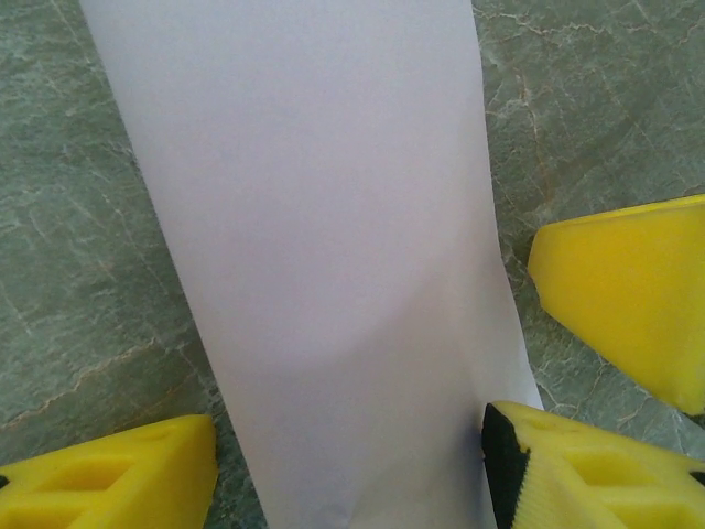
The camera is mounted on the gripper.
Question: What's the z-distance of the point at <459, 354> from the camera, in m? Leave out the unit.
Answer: 0.117

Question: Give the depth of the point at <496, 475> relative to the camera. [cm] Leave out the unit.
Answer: 8.5

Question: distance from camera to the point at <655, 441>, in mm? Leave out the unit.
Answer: 145

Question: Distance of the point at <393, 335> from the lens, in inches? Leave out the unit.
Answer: 4.3

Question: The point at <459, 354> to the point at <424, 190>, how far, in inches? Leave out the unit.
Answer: 1.8

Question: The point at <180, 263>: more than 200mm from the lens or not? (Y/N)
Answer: N

